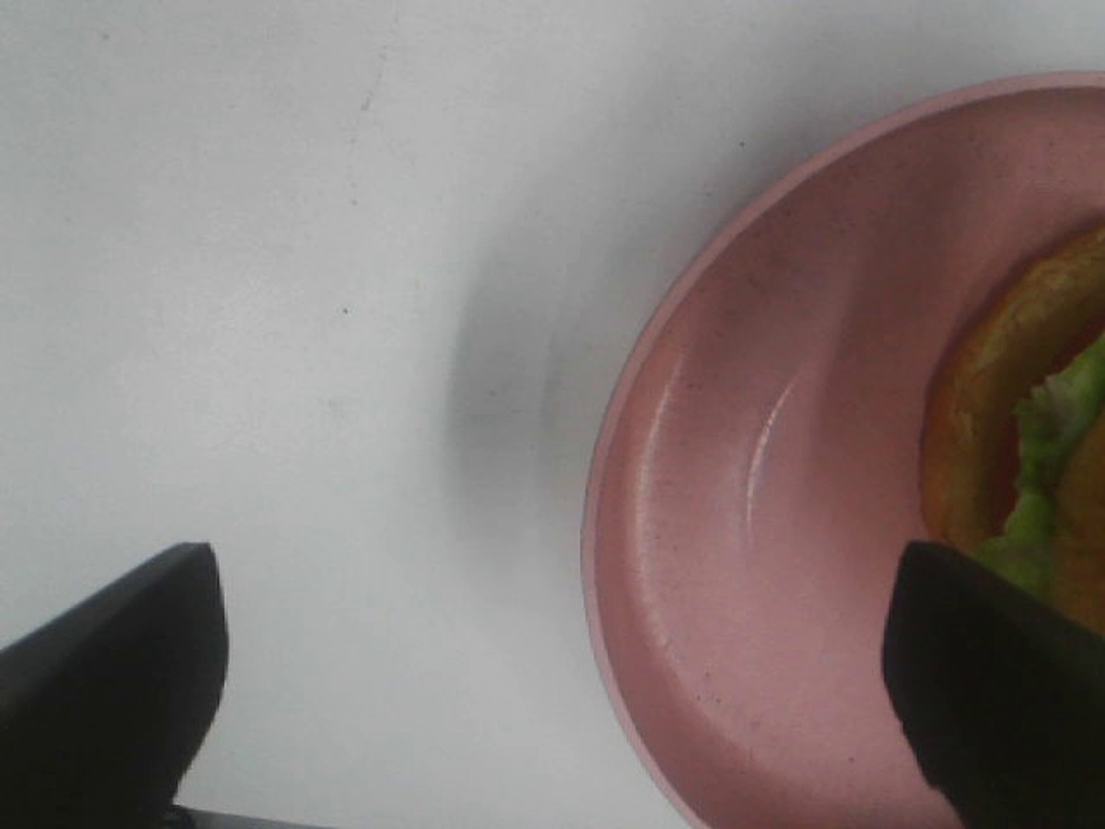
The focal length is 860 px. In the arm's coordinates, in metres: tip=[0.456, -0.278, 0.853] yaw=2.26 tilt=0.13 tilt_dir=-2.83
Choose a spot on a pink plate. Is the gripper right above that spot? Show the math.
Pink plate: at (753, 508)
Going straight down, the gripper lands at: (526, 419)
Offset right in the image ~ 0.057 m
Offset up in the image ~ -0.024 m
Image right, in the arm's axes = (cos(yaw), sin(yaw)) = (cos(2.26), sin(2.26)) = (-0.636, 0.772)
Image up, in the arm's axes = (-sin(yaw), cos(yaw)) = (-0.772, -0.636)
Move = offset right * image right + offset up * image up = 0.057 * (-0.636, 0.772) + (-0.024) * (-0.772, -0.636) = (-0.018, 0.059) m
Goal = tip + move = (0.456, -0.278) + (-0.018, 0.059) = (0.438, -0.219) m
Distance to move = sqrt((-0.018)**2 + 0.059**2) = 0.062 m
Lined up (within 0.02 m)? 0.062 >= 0.02, so no
